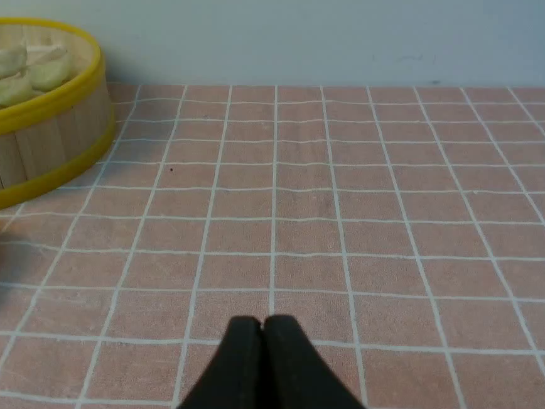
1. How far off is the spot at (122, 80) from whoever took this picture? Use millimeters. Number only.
614
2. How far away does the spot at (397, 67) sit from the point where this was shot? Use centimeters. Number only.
60
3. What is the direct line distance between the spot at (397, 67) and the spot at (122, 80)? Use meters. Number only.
0.29
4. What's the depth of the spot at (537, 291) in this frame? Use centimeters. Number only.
35
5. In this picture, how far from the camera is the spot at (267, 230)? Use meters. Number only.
0.40
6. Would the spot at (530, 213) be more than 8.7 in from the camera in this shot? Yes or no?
Yes
